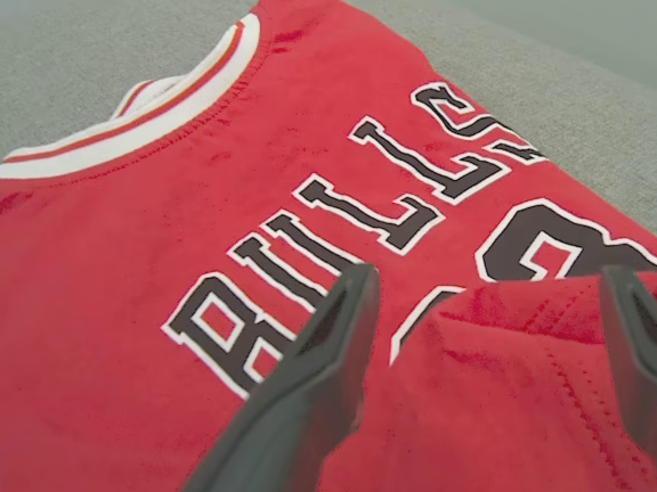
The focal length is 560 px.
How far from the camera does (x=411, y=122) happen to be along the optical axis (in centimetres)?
23.0

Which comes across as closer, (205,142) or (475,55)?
(205,142)

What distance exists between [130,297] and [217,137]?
78mm

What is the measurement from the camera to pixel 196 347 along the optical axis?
18.9 cm

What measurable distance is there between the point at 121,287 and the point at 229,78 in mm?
108

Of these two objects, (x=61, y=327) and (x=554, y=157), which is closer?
(x=61, y=327)

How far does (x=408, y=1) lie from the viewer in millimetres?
396

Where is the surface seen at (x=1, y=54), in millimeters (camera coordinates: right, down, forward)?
(-205, -123, 409)

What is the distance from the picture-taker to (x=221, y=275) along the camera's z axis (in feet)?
0.68

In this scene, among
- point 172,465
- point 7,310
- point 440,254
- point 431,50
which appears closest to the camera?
point 172,465

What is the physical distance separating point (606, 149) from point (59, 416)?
22.7 centimetres

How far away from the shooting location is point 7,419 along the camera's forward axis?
18.5 cm

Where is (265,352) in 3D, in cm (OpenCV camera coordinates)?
(-1.8, 3.3, 18.3)

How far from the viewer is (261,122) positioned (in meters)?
0.25

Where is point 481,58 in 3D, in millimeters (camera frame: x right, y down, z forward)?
(87, -110, 316)

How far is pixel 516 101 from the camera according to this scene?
0.27 meters

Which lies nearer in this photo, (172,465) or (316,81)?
(172,465)

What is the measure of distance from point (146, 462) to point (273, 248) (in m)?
0.08

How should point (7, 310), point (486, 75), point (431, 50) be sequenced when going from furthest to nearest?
1. point (431, 50)
2. point (486, 75)
3. point (7, 310)

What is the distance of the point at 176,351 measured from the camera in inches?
7.46

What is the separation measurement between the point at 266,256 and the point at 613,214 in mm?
125

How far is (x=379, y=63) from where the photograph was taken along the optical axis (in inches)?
9.95

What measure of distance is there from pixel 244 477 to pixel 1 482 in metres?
0.13
